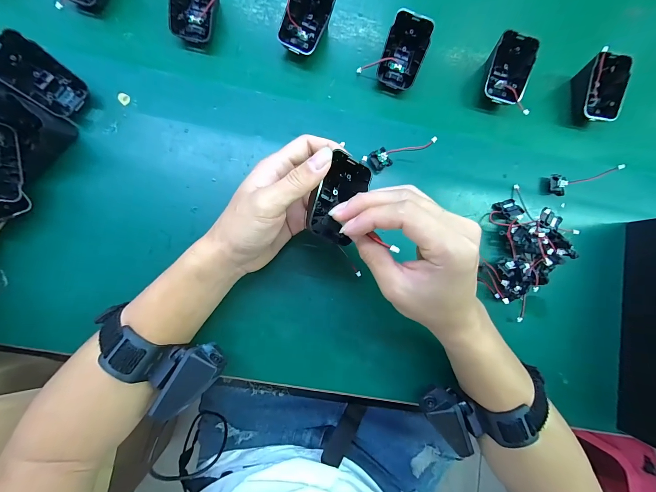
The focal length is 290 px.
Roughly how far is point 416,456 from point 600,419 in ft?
0.699

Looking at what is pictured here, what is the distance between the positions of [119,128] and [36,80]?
79 mm

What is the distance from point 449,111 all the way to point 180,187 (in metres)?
0.317

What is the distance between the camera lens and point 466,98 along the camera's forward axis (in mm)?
347

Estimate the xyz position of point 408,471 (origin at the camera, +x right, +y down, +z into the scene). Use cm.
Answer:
(10.8, 30.0, 38.1)

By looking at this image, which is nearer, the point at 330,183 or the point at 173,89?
the point at 330,183

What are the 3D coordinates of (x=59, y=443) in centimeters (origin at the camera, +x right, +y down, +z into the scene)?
(-20.1, 14.9, 21.5)

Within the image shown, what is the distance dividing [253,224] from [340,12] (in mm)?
298

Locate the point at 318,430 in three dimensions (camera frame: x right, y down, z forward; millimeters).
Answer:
(-13, 246, 382)

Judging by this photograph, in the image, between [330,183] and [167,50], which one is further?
[167,50]

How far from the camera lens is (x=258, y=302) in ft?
0.961

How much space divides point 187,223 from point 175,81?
15.5 centimetres

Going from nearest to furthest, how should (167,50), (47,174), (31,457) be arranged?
(31,457), (47,174), (167,50)

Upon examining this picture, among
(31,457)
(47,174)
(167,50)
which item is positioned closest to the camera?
(31,457)

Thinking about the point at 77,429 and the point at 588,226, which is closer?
the point at 77,429

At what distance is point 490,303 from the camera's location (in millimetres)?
318

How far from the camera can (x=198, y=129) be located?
302mm

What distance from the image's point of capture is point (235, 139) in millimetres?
304

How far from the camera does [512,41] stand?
1.022ft

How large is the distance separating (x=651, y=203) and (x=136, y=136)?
0.587 m

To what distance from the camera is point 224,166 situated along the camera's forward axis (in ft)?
0.988

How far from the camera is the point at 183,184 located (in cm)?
29.7

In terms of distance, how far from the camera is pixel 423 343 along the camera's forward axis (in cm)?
29.3
